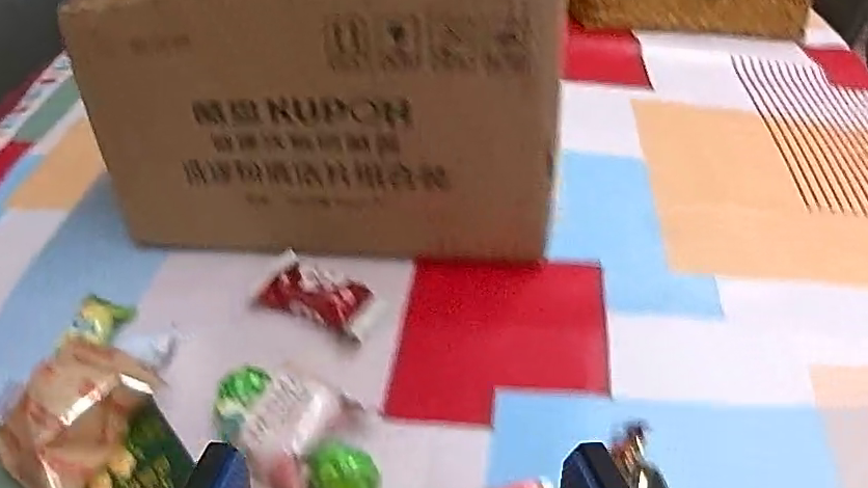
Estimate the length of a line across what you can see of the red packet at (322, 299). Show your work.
Physical span ≈ 5.6 cm
Opposite edges: (268, 276), (376, 322)
Span in pixels = √((376 − 268)² + (322 − 276)²) = 117 px
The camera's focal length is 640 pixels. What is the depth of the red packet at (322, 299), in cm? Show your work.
Distance = focal length × physical span ÷ span in pixels = 640 × 5.6 ÷ 117 = 30.6 cm
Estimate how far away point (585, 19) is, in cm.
52.8
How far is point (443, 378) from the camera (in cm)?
27.0
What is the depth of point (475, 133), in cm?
26.2
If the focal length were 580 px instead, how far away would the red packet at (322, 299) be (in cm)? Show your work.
Distance = focal length × physical span ÷ span in pixels = 580 × 5.6 ÷ 117 = 27.8 cm
